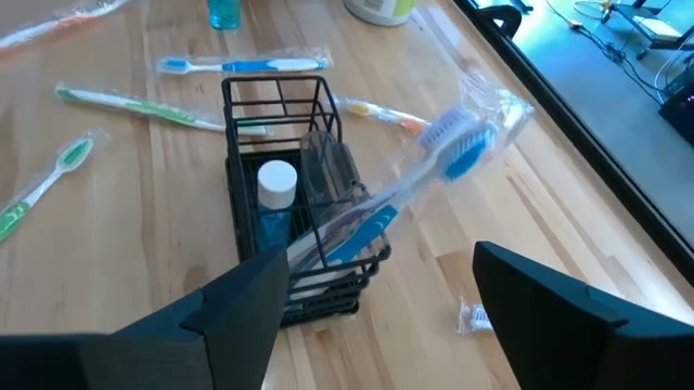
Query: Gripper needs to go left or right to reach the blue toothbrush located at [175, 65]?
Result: left
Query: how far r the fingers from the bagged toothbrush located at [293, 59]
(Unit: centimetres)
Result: 36.9
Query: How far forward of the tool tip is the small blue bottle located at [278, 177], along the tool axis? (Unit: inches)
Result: 3.9
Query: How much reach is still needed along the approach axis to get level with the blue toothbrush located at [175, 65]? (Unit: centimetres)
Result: 29.2
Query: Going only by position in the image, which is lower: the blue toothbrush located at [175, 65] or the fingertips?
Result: the fingertips
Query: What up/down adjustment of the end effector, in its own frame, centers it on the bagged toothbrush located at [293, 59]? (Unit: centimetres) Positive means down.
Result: -6.0
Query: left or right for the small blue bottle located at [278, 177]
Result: left
